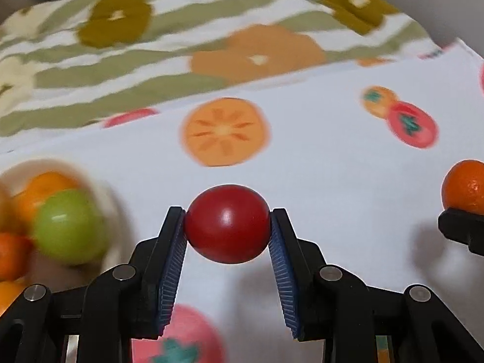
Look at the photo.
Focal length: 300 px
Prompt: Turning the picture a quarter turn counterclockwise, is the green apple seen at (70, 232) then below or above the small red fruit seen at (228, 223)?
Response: below

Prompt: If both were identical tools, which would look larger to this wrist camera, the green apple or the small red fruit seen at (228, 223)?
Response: the small red fruit

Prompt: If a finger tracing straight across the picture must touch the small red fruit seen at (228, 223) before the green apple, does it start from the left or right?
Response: right

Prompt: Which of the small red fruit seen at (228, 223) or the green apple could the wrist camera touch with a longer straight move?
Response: the green apple

